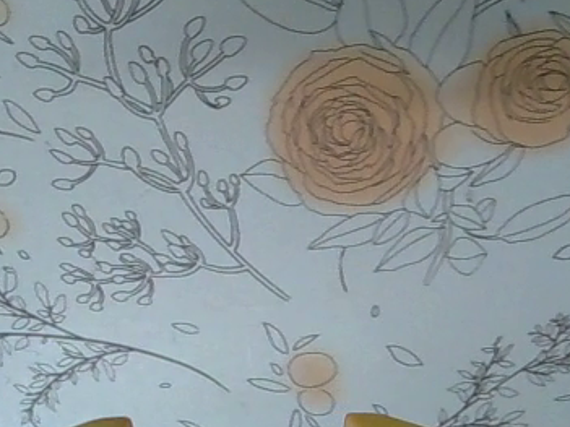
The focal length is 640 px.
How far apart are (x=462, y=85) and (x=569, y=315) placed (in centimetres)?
6.4

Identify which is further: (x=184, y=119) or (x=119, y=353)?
(x=119, y=353)

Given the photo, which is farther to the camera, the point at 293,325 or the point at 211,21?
the point at 293,325

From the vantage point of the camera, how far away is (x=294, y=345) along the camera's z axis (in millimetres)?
168

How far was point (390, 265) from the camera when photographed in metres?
0.160

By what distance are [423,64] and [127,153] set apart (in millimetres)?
73

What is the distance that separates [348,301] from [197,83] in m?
0.066

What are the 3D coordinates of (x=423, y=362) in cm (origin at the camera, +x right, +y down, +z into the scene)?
(3.5, 3.9, 16.8)

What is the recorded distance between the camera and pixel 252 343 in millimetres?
169

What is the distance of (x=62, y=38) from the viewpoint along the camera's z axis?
147 millimetres

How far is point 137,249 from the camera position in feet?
0.534

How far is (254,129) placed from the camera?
5.94 inches

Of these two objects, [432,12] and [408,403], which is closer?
[432,12]

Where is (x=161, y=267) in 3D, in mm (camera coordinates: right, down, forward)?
(-32, 14, 164)

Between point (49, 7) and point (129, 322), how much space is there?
0.273ft

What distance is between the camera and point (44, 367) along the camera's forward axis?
0.579 feet

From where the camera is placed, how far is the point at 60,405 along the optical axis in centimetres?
18.0

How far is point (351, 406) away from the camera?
17.3cm

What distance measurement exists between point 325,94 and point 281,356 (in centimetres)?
7.0

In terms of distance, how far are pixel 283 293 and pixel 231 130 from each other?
0.044 m

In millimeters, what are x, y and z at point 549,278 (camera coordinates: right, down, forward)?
(63, 16, 158)
